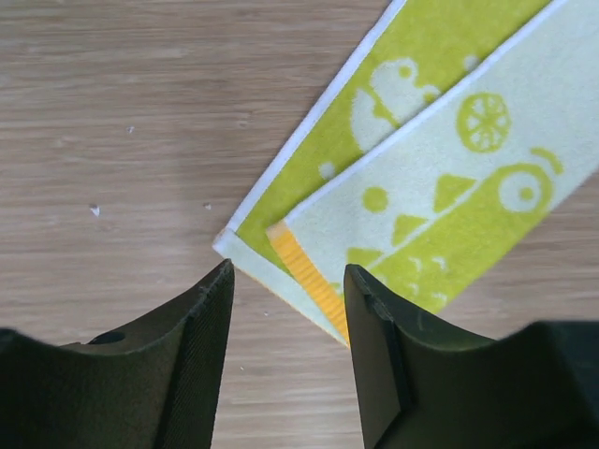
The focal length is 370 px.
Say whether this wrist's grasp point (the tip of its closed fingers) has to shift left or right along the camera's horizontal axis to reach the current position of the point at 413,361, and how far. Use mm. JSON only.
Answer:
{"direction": "right", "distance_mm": 23}

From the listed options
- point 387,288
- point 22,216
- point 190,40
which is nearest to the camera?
point 387,288

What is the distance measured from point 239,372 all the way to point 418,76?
212 millimetres

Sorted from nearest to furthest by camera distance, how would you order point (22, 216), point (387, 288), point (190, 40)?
point (387, 288) < point (190, 40) < point (22, 216)

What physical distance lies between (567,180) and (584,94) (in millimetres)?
48

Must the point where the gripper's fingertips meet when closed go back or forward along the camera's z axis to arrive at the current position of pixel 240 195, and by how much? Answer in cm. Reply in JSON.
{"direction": "forward", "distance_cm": 6.5}

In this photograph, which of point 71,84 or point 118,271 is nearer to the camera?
point 71,84

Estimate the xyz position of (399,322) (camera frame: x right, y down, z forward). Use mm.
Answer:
(23, 22, 86)

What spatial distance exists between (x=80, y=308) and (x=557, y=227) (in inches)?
11.87

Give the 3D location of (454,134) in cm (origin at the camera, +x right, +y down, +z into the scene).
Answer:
(8.6, -5.2, 20.5)

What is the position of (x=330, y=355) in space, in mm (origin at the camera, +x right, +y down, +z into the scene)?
(20, 85, 242)

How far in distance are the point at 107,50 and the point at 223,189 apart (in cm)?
9.4

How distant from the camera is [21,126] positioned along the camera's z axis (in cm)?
20.1

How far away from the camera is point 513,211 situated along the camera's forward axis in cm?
21.9

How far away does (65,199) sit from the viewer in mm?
212

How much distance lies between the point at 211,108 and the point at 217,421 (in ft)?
0.676

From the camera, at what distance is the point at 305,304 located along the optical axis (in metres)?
0.230

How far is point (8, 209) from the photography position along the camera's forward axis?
21.2 cm

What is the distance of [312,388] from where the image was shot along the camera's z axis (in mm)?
248

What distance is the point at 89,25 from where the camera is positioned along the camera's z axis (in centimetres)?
19.0

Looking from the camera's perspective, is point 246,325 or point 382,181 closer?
point 382,181

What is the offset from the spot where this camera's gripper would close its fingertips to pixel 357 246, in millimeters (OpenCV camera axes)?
(37, -6, 71)

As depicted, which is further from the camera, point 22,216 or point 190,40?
point 22,216

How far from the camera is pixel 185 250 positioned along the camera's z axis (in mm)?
221

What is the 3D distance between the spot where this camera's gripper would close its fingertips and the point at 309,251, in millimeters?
72

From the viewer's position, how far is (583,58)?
19.8cm
